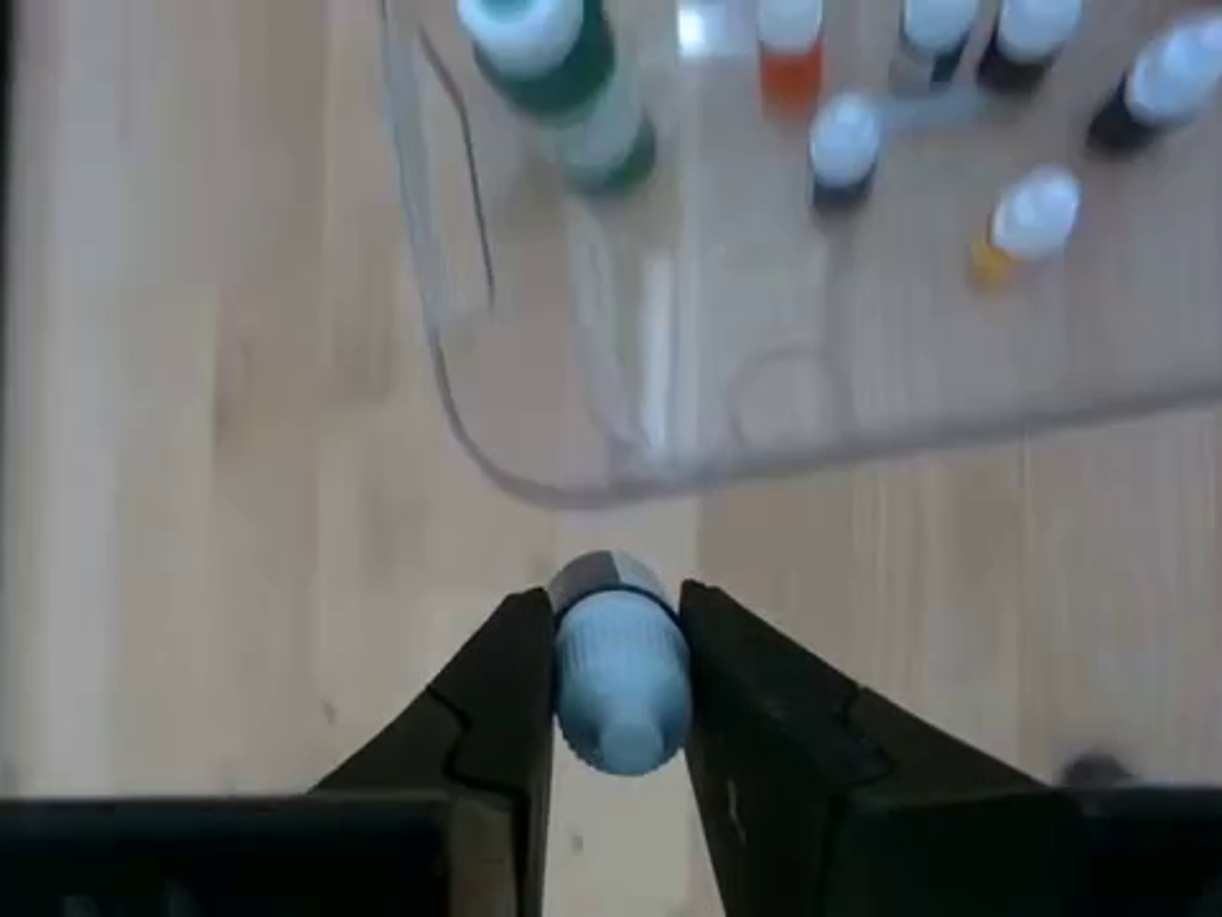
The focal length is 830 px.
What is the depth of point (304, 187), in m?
0.314
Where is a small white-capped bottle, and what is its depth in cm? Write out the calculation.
Position in the image: (1164, 92)
Opposite edges: (1136, 60), (1204, 109)
Span in the image = sqrt((1204 - 1136)^2 + (109 - 60)^2) = 84 px
Actual span: about 2.0 cm
Depth = focal length * actual span / span in the image = 830 * 2.0 / 84 = 19.8 cm
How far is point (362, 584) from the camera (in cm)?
30.2
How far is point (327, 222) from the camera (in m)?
0.310
